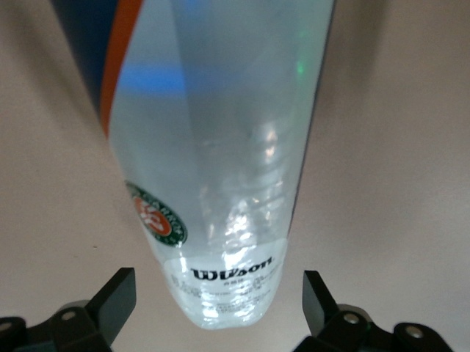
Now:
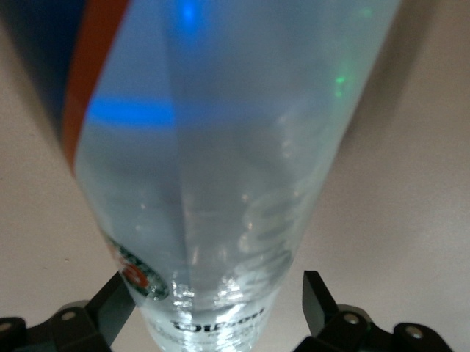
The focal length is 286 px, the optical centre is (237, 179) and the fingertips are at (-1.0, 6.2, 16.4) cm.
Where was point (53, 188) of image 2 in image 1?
[82, 176]
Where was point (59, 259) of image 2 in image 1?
[87, 246]
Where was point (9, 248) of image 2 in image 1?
[44, 237]
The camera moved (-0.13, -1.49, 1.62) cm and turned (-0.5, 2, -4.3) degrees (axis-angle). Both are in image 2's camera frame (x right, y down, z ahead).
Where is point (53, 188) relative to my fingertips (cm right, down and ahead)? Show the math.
In image 1: (82, 176)
Lens distortion: small
Corrected for the turn = (82, 176) rotated by (0.5, -2, 4.3) degrees = (70, 161)
Parallax in y = 161 − 188 = -27 px
Pixels from centre = 161 − 179 = -18 px
Depth = (focal length × move down − pixels from centre × move ahead) ÷ parallax = (286 × (-1.49) − (-18) × 1.62) ÷ (-27) = (-426.14 − (-29.16)) ÷ (-27) = -396.98 ÷ (-27) = 14.7 cm
Right of the camera = (x − centre x) × depth ÷ focal length = (53 − 237) × 14.7 ÷ 286 = -9.5 cm
Down from the camera = (y − centre y) × depth ÷ focal length = (188 − 179) × 14.7 ÷ 286 = 0.5 cm
From the fingertips = (right, down, depth) − fingertips = (-9.5, 0.5, 14.7) − (-1.0, 6.2, 16.4) = (-8.5, -5.7, -1.7) cm
Would the fingertips close on that exact spot? no
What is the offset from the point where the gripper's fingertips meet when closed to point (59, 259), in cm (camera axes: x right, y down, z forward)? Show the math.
In image 1: (87, 246)
Lens distortion: small
Corrected for the turn = (87, 246) rotated by (0.5, -2, 4.3) degrees = (70, 233)
Parallax in y = 233 − 259 = -26 px
Pixels from centre = 233 − 179 = 54 px
Depth = (focal length × move down − pixels from centre × move ahead) ÷ parallax = (286 × (-1.49) − 54 × 1.62) ÷ (-26) = (-426.14 − 87.48) ÷ (-26) = -513.62 ÷ (-26) = 19.8 cm
Right of the camera ≈ -12.5 cm
Down from the camera ≈ 5.6 cm
From the fingertips = (right, down, depth) − fingertips = (-12.5, 5.6, 19.8) − (-1.0, 6.2, 16.4) = (-11.5, -0.6, 3.4) cm
Would the fingertips close on that exact spot? no
